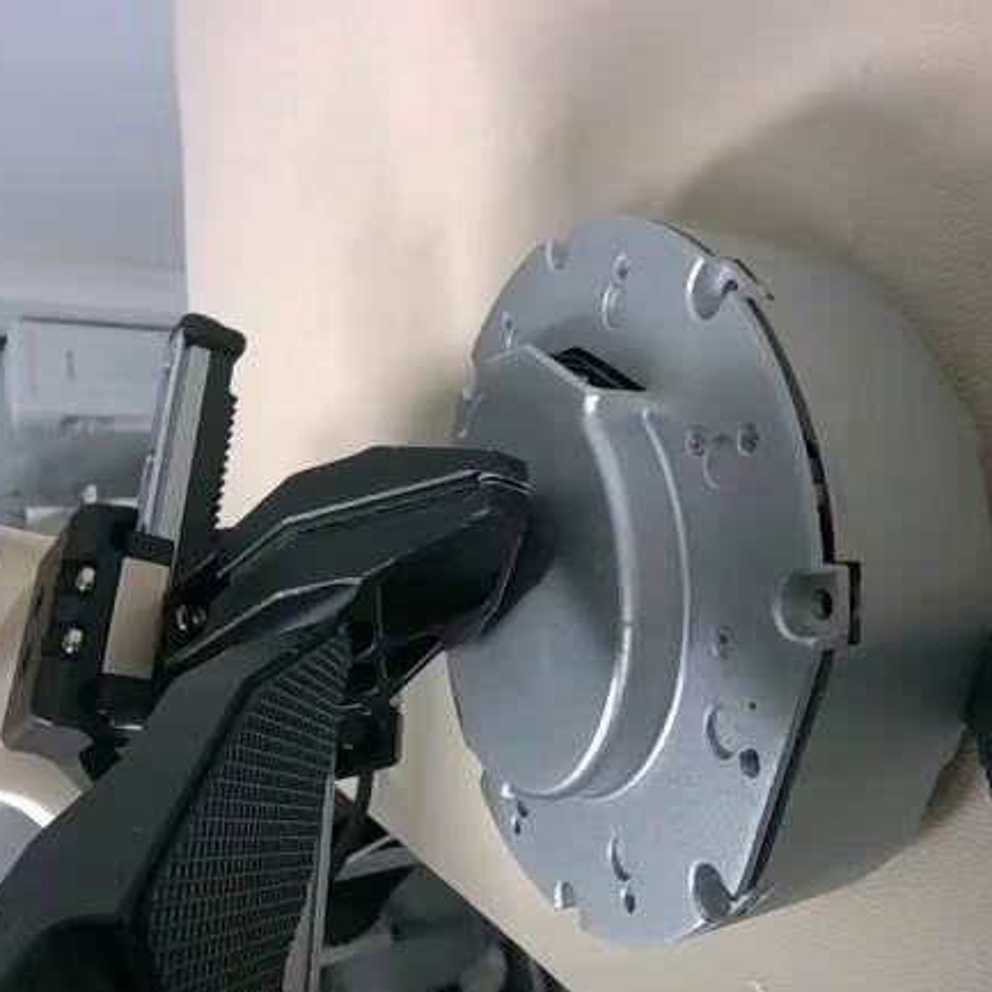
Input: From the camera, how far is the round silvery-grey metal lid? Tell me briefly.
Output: Looks like 10 cm.
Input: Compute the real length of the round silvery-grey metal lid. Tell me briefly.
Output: Approximately 8 cm.
